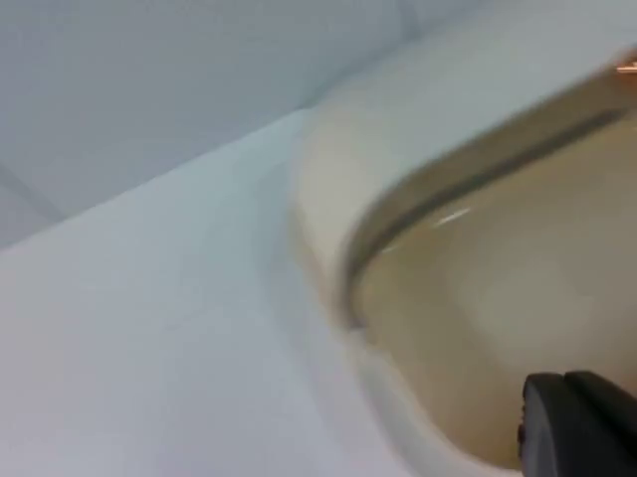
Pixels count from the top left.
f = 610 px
- how far pixel <553, 167> from pixel <17, 436>
I need it in cm. A rough figure will do. Tell me briefly.
- Approximately 50 cm.
- How much distance separates the camera from pixel <170, 322> in cm? A rough figure will do. Tell me briefly.
- Around 54 cm.
- Distance from camera to pixel <103, 166>: does it exceed 80 cm?
- no
- What's the depth to pixel <53, 145> in cm? A rough figure will do. Tell me briefly.
- About 54 cm.
- Depth of pixel <523, 161> from the viewer in cm? A rough figure will do. Tell me briefly.
- I'd estimate 51 cm.
- Distance of pixel <553, 167> from the lens in cm? A rough figure will do. Tell me briefly.
- It's roughly 51 cm from the lens.
